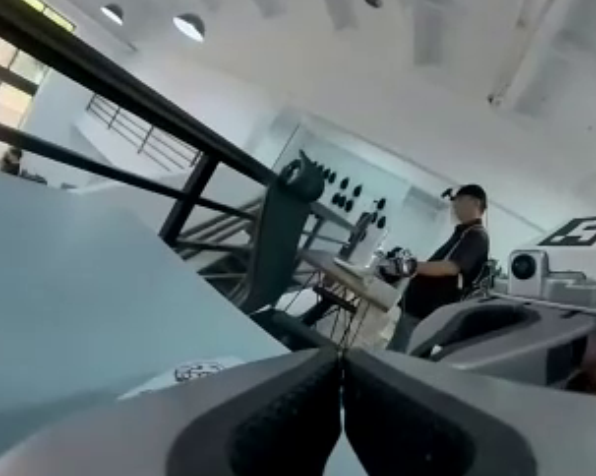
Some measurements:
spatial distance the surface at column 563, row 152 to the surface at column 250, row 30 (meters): 5.71
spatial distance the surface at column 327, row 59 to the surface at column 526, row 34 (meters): 3.12
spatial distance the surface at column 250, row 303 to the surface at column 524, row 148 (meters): 4.18
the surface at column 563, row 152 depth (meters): 3.04
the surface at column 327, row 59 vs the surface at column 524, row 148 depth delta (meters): 1.11
